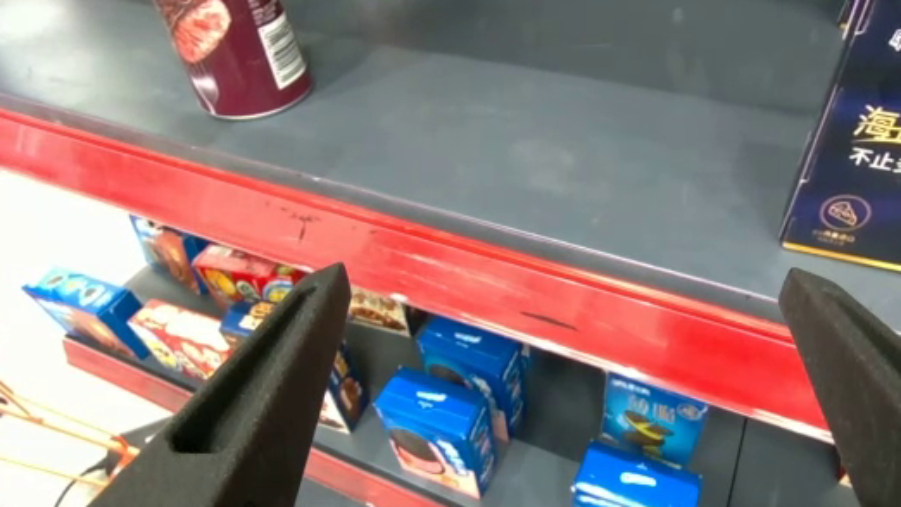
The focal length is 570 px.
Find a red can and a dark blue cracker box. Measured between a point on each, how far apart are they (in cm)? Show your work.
Red can: pixel (230, 28), depth ≈ 29.1 cm
Dark blue cracker box: pixel (434, 413), depth ≈ 51.0 cm
Difference in the image plane ≈ 25.3 cm
Depth difference = 51.0 - 29.1 = 21.9 cm
Straight-line distance = √(difference in the image plane² + depth difference²) = √(25.3² + 21.9²) = 33.5 cm
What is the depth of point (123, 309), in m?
0.675
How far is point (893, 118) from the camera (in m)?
0.191
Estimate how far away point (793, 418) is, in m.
0.232
